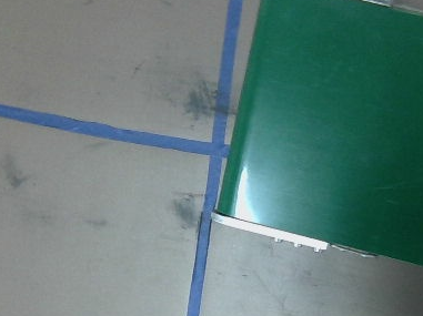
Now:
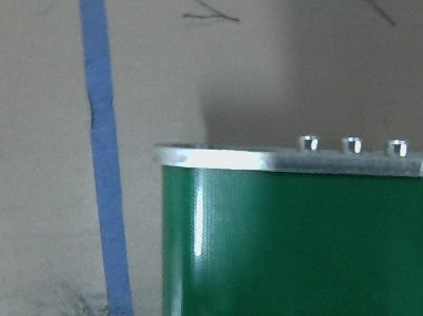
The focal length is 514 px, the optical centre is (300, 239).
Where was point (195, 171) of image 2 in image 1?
out of view
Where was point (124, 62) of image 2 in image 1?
out of view
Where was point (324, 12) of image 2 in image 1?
out of view
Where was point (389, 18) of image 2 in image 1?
out of view
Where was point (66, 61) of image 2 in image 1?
out of view
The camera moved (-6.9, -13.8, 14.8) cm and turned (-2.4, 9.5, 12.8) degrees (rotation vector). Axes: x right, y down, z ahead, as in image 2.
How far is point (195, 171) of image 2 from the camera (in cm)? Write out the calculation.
Match in image 1: out of view, so can't triangulate
Estimated depth ≈ 15.3 cm
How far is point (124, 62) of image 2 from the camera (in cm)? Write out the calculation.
Match in image 1: out of view, so can't triangulate
Estimated depth ≈ 20.9 cm
